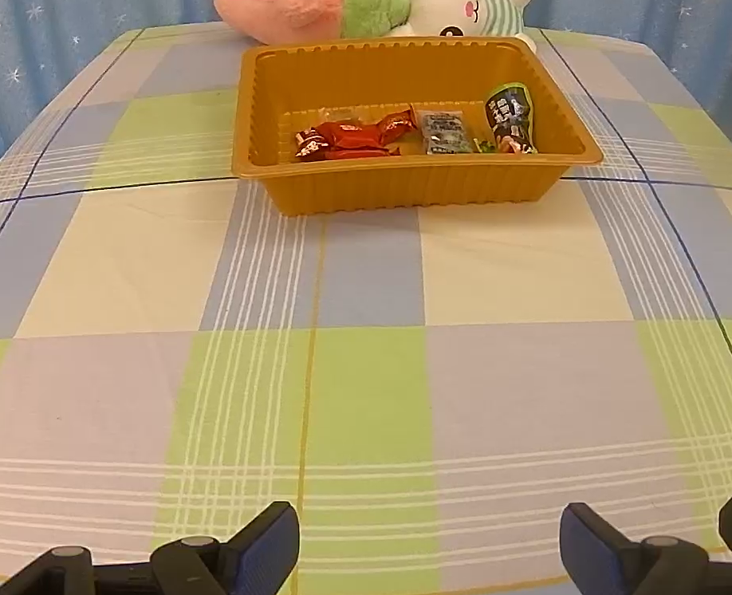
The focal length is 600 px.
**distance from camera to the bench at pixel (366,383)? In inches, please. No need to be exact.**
14 in

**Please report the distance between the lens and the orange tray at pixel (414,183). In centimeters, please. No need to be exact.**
44 cm

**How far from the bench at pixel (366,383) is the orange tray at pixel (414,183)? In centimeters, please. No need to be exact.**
17 cm

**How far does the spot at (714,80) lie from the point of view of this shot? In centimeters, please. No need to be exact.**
93 cm

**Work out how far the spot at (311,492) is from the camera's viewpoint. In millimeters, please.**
302 mm

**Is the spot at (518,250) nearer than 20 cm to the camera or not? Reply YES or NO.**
NO

